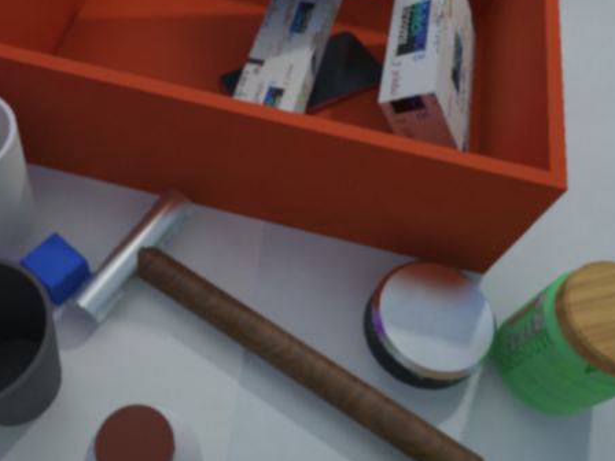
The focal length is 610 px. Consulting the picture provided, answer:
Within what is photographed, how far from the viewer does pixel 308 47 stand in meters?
0.488

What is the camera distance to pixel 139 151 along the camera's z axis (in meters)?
0.422

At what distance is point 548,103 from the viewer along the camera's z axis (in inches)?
16.27

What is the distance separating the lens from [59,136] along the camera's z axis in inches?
16.66

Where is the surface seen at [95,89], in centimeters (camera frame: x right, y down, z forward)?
(-13.6, -9.0, 37.2)

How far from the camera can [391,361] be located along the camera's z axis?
0.411m

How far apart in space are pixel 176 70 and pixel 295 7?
0.118 metres

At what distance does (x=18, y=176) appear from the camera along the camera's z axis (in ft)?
1.219

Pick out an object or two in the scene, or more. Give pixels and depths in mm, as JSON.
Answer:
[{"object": "can", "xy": [428, 325], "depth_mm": 416}]

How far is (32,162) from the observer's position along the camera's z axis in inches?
18.12

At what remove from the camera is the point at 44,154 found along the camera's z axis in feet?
1.466

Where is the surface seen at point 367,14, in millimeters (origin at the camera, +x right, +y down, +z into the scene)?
(57, -214, 604)
